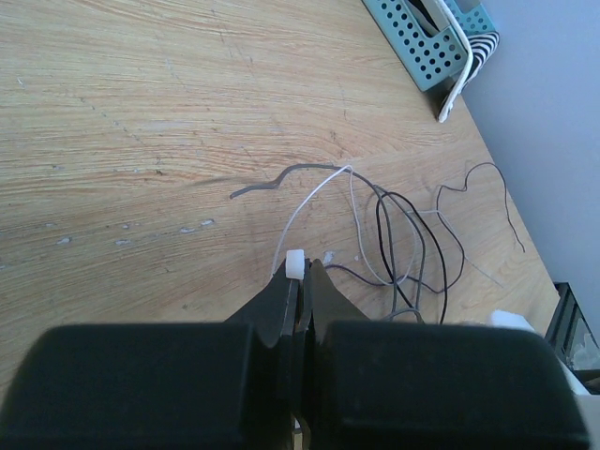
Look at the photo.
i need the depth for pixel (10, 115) 0.179 m
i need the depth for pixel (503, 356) 0.032 m
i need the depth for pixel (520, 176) 0.709 m
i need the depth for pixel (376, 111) 0.437 m
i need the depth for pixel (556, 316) 0.604 m
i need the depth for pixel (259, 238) 0.255 m
